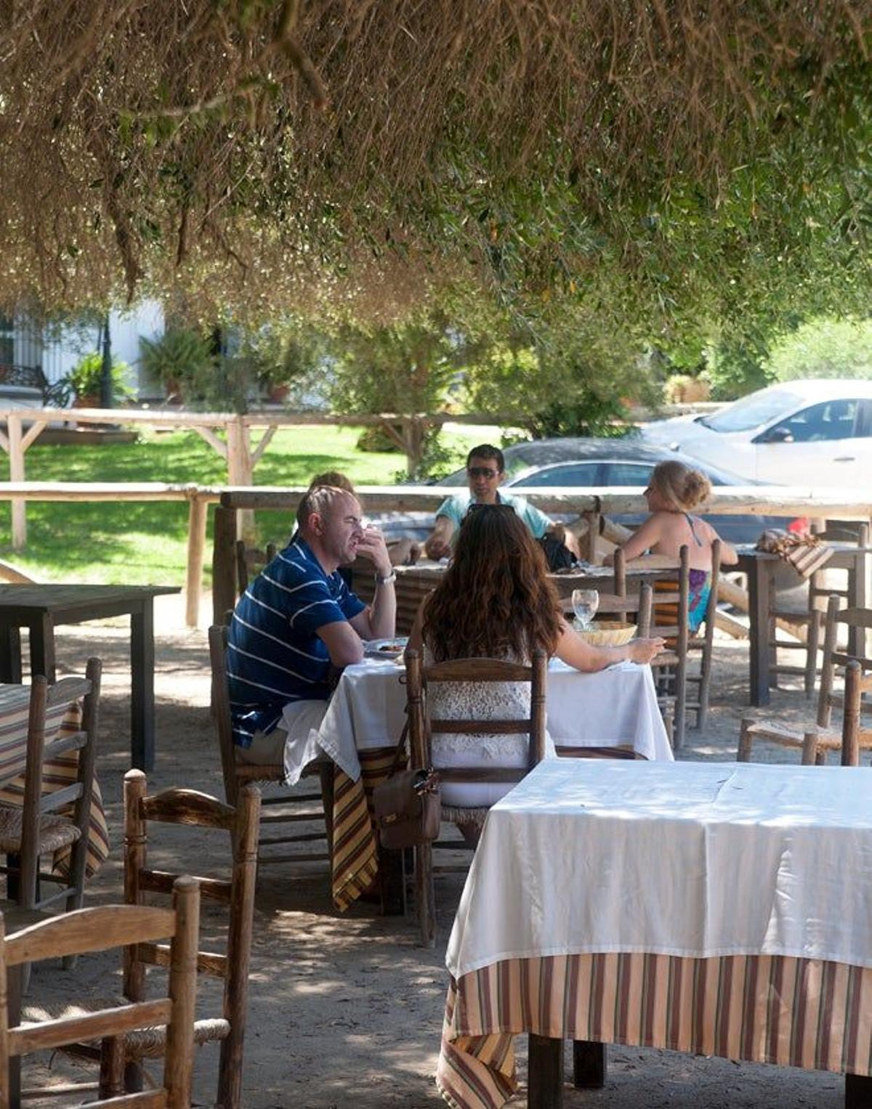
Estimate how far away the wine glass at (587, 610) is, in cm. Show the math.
Edge pixels: (585, 589), (585, 631)
Actual size ≈ 15.8 cm
Size in pixels = 631 − 589 = 42 px
Focal length ≈ 2730 px
Distance from the camera = focal length × actual size ÷ size in pixels = 2730 × 15.8 ÷ 42 = 1027.0 cm
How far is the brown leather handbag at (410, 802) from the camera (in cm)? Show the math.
Edge pixels: (406, 763), (405, 849)
Actual size ≈ 26.4 cm
Size in pixels = √((406 − 405)² + (849 − 763)²) = 86 px
Distance from the camera = focal length × actual size ÷ size in pixels = 2730 × 26.4 ÷ 86 = 838.0 cm
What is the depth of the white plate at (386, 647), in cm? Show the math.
Edge pixels: (365, 650), (406, 648)
Actual size ≈ 15.3 cm
Size in pixels = √((406 − 365)² + (650 − 648)²) = 41 px
Distance from the camera = focal length × actual size ÷ size in pixels = 2730 × 15.3 ÷ 41 = 1018.8 cm
